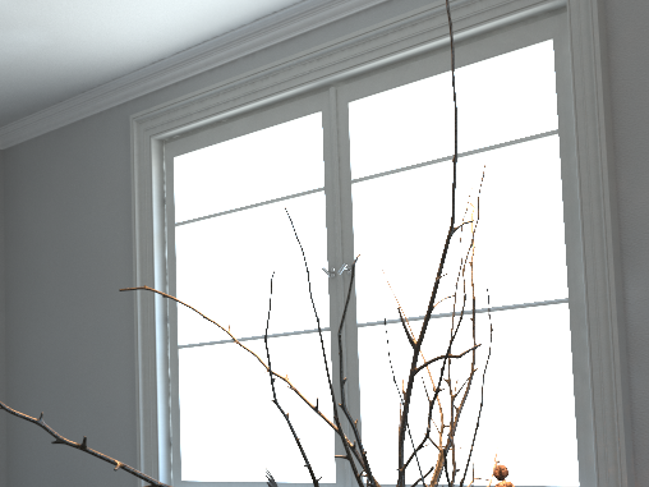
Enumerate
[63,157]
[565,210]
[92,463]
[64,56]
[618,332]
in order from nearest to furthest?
[618,332], [565,210], [64,56], [92,463], [63,157]

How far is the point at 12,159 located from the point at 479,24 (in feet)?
10.8

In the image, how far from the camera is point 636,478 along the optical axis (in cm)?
334

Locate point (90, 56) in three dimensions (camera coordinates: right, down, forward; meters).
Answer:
(-1.03, -0.82, 5.12)

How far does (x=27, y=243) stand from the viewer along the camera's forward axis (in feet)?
20.1

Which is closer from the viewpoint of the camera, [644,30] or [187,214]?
[644,30]

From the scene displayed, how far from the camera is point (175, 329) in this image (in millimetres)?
5165

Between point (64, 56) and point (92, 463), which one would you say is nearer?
point (64, 56)

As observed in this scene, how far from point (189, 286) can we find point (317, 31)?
1446 millimetres

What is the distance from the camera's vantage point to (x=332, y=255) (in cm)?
444

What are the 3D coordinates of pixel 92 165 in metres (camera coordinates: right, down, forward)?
(-1.14, -0.38, 5.70)

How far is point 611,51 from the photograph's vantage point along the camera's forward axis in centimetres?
353

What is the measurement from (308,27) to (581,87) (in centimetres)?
137

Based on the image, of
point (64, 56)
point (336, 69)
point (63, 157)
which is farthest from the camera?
point (63, 157)

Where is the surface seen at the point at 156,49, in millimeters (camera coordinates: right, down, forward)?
(-727, -841, 5035)

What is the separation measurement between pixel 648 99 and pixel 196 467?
9.24 feet

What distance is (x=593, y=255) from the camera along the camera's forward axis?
3.49m

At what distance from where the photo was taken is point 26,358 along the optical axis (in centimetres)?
605

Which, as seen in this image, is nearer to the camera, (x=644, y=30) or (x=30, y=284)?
(x=644, y=30)

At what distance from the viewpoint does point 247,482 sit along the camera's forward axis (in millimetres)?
4721

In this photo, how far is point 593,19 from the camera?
3.54 m

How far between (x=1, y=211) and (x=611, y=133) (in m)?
3.88

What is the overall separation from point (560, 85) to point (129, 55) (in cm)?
217
